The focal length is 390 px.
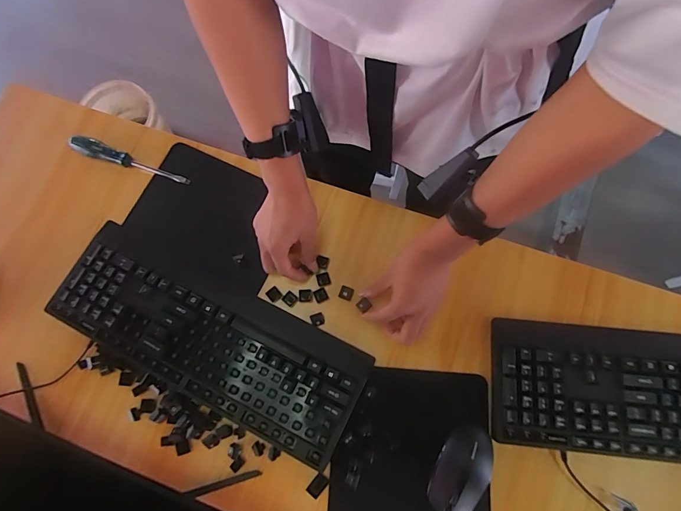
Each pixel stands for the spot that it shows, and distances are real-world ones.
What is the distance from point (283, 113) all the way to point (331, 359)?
1.008 feet

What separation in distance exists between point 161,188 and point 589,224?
4.091 feet

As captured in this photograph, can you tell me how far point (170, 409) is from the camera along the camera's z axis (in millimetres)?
503

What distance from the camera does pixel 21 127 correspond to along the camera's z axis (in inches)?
24.40

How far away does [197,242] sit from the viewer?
0.56m

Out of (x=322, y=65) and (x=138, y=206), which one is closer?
(x=322, y=65)

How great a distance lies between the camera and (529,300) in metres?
0.54

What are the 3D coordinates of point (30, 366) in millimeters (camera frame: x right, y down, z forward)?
(-429, 153, 536)

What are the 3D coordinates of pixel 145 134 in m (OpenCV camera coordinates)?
(-0.312, -0.194, 0.620)

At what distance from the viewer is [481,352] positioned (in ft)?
1.71

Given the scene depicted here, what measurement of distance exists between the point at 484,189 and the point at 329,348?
0.906 ft

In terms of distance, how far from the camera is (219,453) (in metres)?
0.50

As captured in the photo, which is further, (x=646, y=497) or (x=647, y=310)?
(x=647, y=310)

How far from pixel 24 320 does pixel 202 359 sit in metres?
0.27

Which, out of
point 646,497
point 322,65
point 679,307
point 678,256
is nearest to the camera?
point 322,65

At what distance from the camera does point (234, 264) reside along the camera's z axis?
1.805 ft

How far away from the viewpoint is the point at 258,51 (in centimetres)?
37.3

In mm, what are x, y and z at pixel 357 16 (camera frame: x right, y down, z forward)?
(13, -189, 306)

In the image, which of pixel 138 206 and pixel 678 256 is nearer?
pixel 138 206

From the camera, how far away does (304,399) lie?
493 millimetres

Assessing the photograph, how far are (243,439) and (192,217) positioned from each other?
0.32 meters

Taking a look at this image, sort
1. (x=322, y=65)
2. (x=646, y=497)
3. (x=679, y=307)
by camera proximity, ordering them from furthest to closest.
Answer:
(x=679, y=307) → (x=646, y=497) → (x=322, y=65)

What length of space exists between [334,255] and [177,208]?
24.6cm
